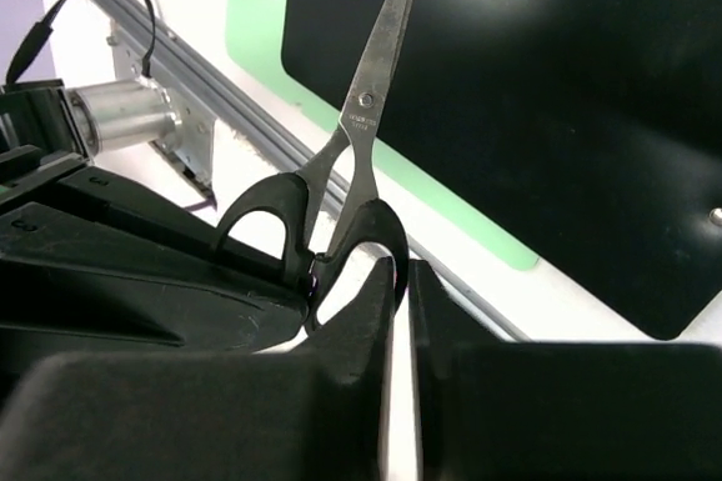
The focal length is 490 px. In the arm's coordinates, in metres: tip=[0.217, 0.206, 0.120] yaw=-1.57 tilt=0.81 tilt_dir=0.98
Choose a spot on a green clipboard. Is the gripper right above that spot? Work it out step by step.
Green clipboard: pixel (254, 46)
Spot straight below the gripper: (574, 159)
Offset right in the picture ≈ -0.266 m
Offset up in the picture ≈ 0.032 m
Picture right, in the arm's axes = (cos(yaw), sin(yaw)) = (cos(-1.57), sin(-1.57)) = (0.001, -1.000)
Picture up, in the arm's axes = (-sin(yaw), cos(yaw)) = (1.000, 0.001)
Move = offset right × picture right + offset up × picture up = -0.266 × (0.001, -1.000) + 0.032 × (1.000, 0.001) = (0.032, 0.266) m
New position = tip + move = (0.217, 0.206) + (0.032, 0.266) = (0.249, 0.472) m
Distance to move = √(0.032² + 0.266²) = 0.268 m
Lined up (within 0.02 m)? 0.268 ≥ 0.02, so no
